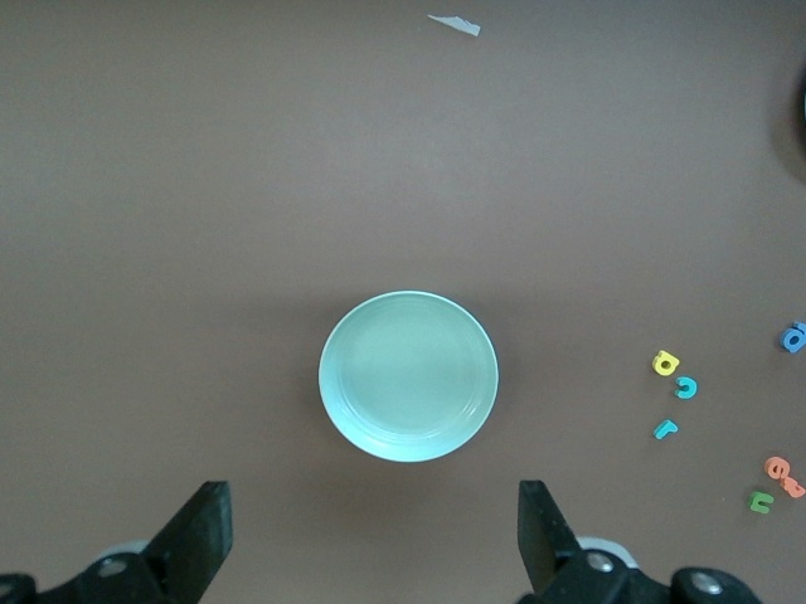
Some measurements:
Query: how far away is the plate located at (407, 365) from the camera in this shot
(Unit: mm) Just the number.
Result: 558
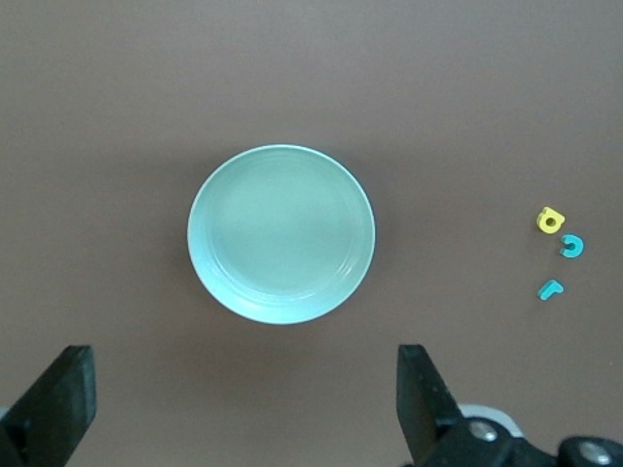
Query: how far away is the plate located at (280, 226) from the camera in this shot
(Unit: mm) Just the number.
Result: 562
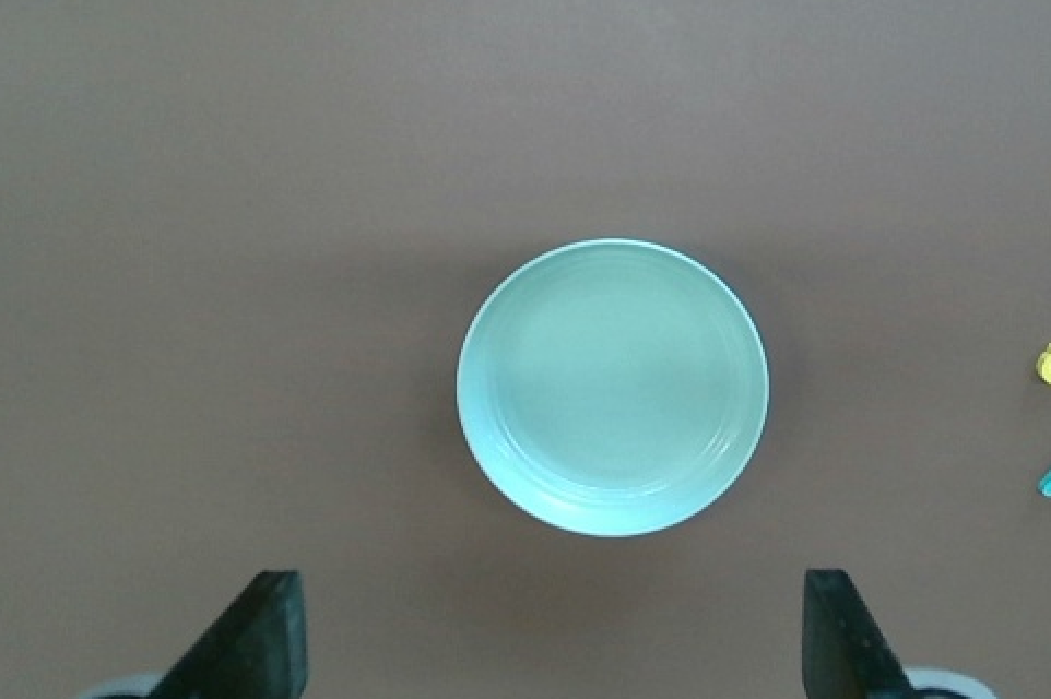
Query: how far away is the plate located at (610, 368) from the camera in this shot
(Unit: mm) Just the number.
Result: 557
